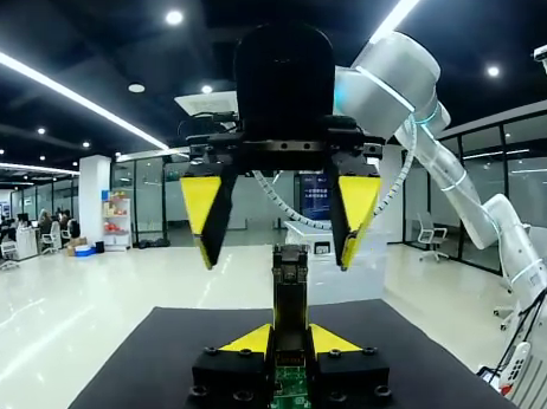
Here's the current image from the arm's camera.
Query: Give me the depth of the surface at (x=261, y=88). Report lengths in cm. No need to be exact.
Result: ~16 cm
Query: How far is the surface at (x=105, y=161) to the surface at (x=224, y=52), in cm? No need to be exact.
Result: ~473 cm
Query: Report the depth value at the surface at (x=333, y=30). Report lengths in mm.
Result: ~2015 mm
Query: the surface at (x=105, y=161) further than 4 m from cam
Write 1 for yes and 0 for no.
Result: 1
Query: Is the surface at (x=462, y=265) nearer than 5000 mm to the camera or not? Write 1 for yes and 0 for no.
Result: 1
